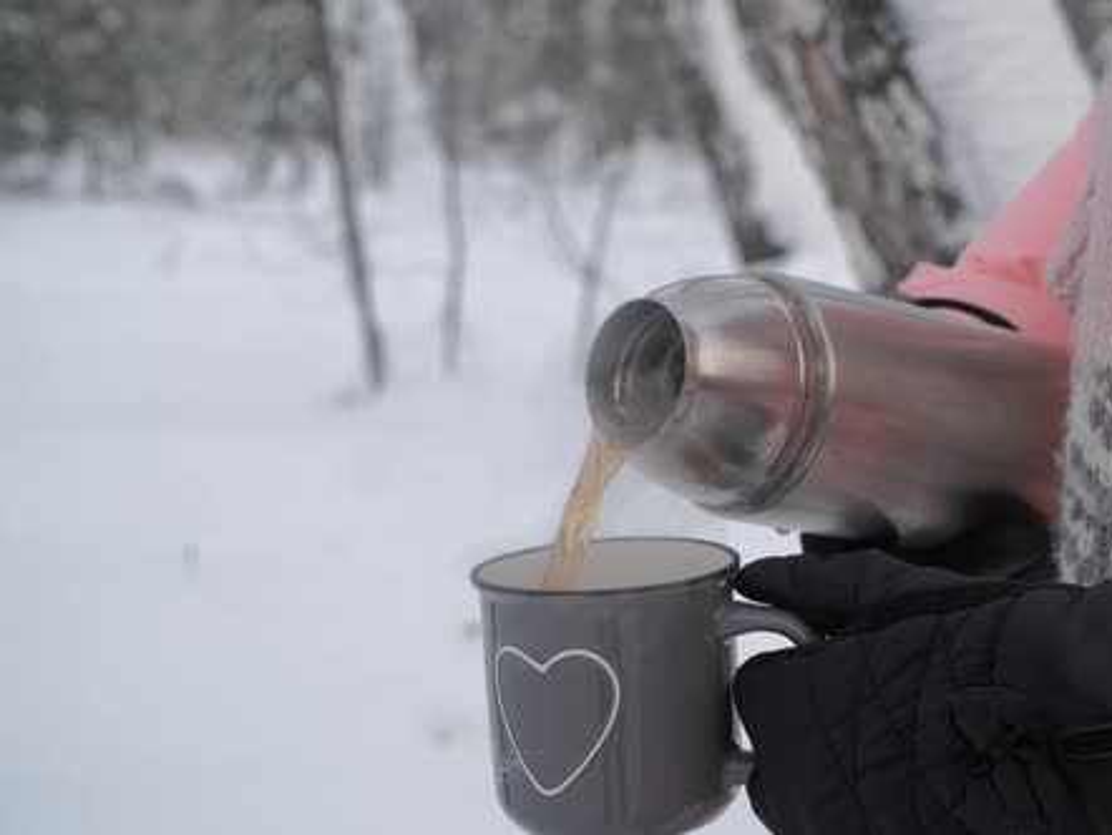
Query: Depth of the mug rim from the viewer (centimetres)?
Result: 57
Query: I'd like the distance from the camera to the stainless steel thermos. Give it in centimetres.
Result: 59
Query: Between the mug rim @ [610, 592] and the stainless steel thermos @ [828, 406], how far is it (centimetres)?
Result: 9
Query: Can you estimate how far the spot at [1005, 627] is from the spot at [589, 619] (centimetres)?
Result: 12
